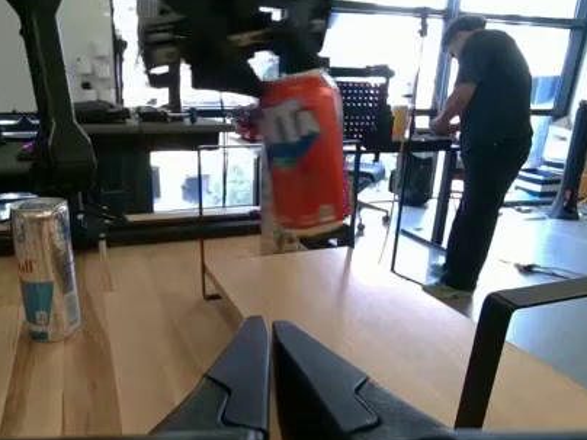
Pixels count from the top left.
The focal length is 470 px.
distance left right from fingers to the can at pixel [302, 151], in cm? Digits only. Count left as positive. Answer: -4.1
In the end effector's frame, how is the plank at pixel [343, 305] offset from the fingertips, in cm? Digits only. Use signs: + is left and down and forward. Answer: (-9.2, 14.8, 31.9)
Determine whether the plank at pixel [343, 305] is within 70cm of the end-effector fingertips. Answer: Yes.
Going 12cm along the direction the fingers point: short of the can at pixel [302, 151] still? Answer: Yes.
